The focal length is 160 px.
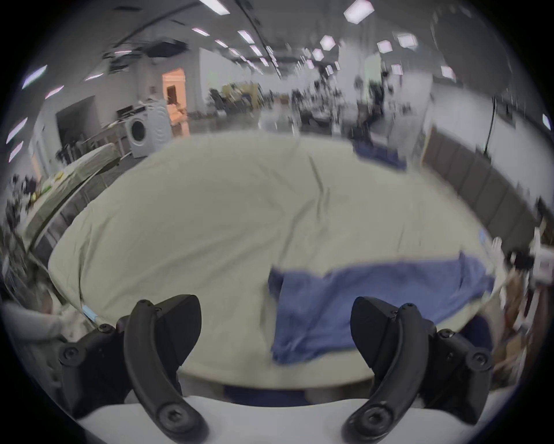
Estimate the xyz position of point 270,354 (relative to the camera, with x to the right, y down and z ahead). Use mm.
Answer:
(-8, 172, 169)

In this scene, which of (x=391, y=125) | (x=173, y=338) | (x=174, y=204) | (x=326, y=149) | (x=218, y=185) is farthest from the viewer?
(x=391, y=125)

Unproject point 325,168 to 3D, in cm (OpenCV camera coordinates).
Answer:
(19.2, -21.4, 60.2)

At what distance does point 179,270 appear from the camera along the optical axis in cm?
24.9

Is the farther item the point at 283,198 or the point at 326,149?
the point at 326,149

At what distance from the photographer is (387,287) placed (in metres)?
0.229

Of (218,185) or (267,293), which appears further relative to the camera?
(218,185)

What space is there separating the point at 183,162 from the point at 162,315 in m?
0.708

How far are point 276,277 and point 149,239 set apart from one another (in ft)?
0.947

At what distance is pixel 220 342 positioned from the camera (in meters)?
0.175

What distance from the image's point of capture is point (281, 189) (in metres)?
0.455

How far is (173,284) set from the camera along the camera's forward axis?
230 millimetres

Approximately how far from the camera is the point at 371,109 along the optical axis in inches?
78.86

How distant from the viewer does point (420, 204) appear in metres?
0.486

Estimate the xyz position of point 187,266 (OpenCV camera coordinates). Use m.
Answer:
(-0.159, 0.077, 0.258)

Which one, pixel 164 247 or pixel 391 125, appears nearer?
pixel 164 247

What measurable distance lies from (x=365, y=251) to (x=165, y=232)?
433mm

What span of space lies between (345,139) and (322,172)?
3.348 m

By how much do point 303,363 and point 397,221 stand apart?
432mm

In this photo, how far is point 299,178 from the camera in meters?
0.514

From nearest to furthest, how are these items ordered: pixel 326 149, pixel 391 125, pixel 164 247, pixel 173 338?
1. pixel 173 338
2. pixel 164 247
3. pixel 326 149
4. pixel 391 125

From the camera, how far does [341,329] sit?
18.6 centimetres

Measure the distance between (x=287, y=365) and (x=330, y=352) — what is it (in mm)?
62
